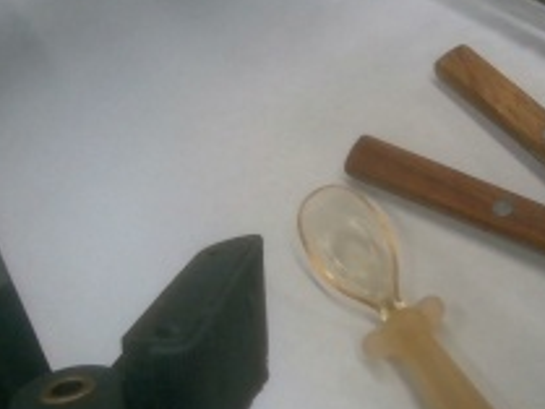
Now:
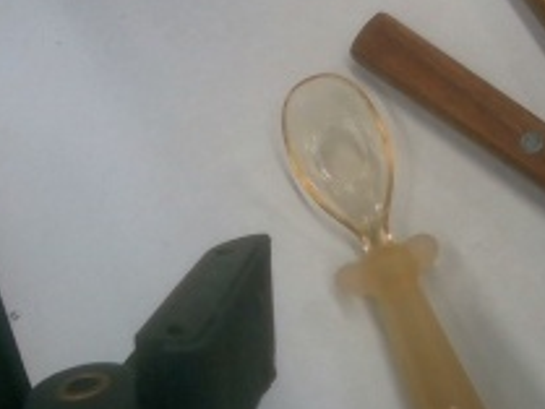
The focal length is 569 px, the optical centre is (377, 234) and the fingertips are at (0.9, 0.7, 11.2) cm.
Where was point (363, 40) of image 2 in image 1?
[353, 157]
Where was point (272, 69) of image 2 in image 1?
[282, 194]
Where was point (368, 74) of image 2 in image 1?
[362, 183]
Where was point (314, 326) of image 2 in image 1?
[351, 394]
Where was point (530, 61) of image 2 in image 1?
[489, 151]
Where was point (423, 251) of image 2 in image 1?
[432, 310]
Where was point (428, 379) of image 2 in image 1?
out of view
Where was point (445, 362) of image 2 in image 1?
[468, 393]
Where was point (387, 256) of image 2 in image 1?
[402, 317]
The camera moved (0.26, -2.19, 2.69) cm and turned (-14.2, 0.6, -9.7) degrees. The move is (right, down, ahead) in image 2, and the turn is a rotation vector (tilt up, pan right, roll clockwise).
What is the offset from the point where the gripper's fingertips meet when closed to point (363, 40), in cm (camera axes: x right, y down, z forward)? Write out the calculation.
Same point in image 1: (353, 157)
Lens distortion: small
Corrected for the turn = (353, 157) rotated by (14.2, -0.6, 9.7) degrees = (372, 2)
Disparity in y = 2 - 40 = -38 px
Pixels from centre = 2 - 234 = -232 px
Depth = (focal length * move down - pixels from centre * move ahead) / disparity = (569 * (-2.19) - (-232) * 2.69) / (-38) = (-1246.11 - (-624.08)) / (-38) = -622.03 / (-38) = 16.4 cm
Right of the camera = (x - centre x) * depth / focal length = (363 - 377) * 16.4 / 569 = -0.4 cm
Down from the camera = (y - centre y) * depth / focal length = (40 - 234) * 16.4 / 569 = -5.6 cm
Offset = (right, down, depth) - fingertips = (-0.4, -5.6, 16.4) - (0.9, 0.7, 11.2) = (-1.3, -6.3, 5.2) cm
Would closing now pinch that exact spot? no
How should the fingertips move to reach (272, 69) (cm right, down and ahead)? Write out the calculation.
Same point in image 1: (282, 194)
Lens distortion: small
Corrected for the turn = (282, 194) rotated by (14.2, -0.6, 9.7) degrees = (292, 30)
Disparity in y = 30 - 69 = -39 px
Pixels from centre = 30 - 234 = -204 px
Depth = (focal length * move down - pixels from centre * move ahead) / disparity = (569 * (-2.19) - (-204) * 2.69) / (-39) = (-1246.11 - (-548.76)) / (-39) = -697.35 / (-39) = 17.9 cm
Right of the camera = (x - centre x) * depth / focal length = (272 - 377) * 17.9 / 569 = -3.3 cm
Down from the camera = (y - centre y) * depth / focal length = (69 - 234) * 17.9 / 569 = -5.2 cm
Offset = (right, down, depth) - fingertips = (-3.3, -5.2, 17.9) - (0.9, 0.7, 11.2) = (-4.2, -5.9, 6.7) cm
Would closing now pinch that exact spot? no
